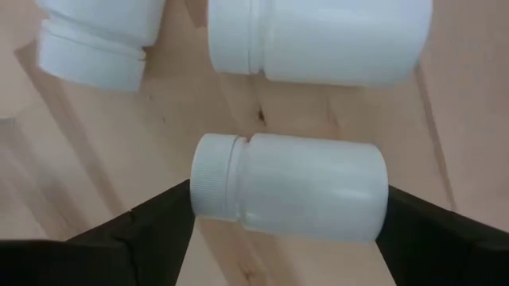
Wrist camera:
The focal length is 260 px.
**Question:** What move in the plane normal to the approach direction makes the tool tip face the small white plastic pill bottle at <96, 32> head-on? (in cm)
**Answer:** Shift it 6.6 centimeters to the left and 6.1 centimeters up.

**Question:** Along the gripper frame's vertical axis, how far is the ribbed cap at <212, 154> from where the gripper points? (in cm)
**Answer:** Estimate: 1.9 centimeters up.

